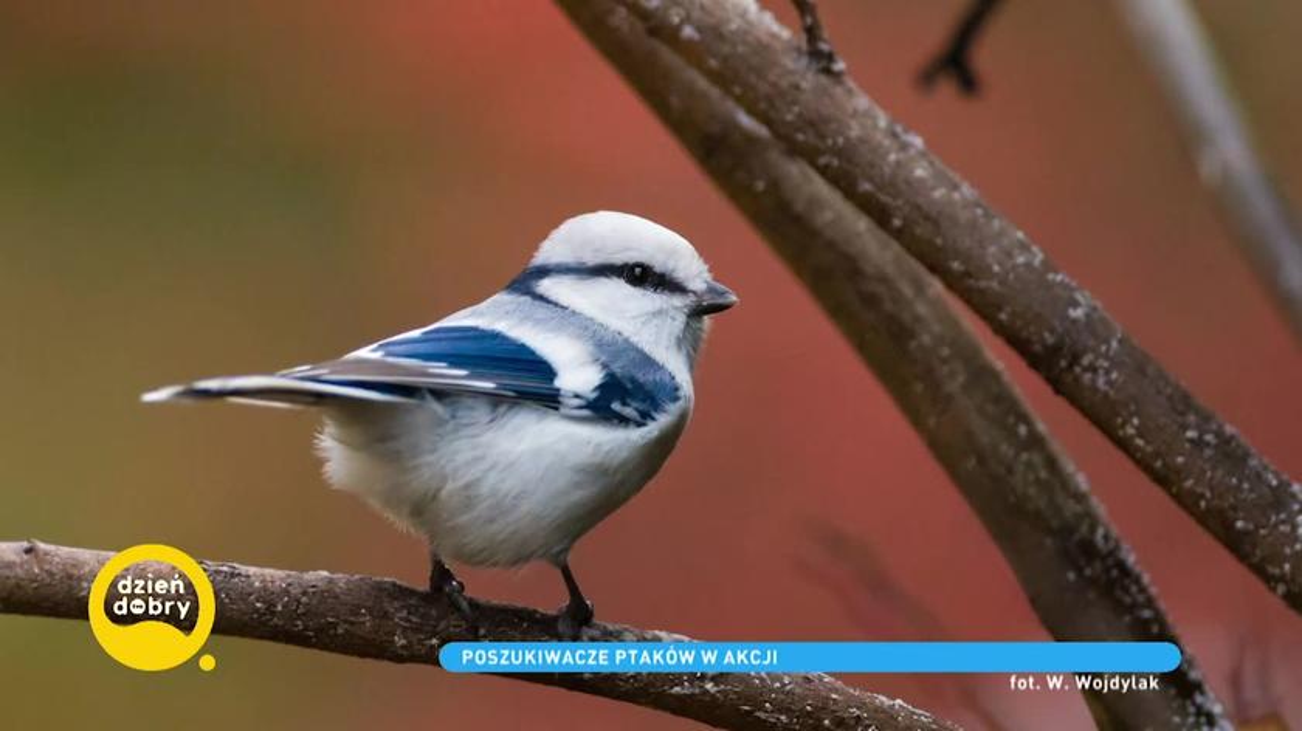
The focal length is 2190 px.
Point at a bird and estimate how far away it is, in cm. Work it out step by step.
Position in the image: (513, 401)
Endpoints: (332, 485), (737, 299)
Size in pixels = sqrt((737 - 332)**2 + (485 - 299)**2) = 446 px
Real size ~ 8.0 cm
Depth = focal length * real size / size in pixels = 2190 * 8.0 / 446 = 39.3 cm
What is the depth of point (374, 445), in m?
0.388
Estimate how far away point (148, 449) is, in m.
0.481
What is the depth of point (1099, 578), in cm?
45.2
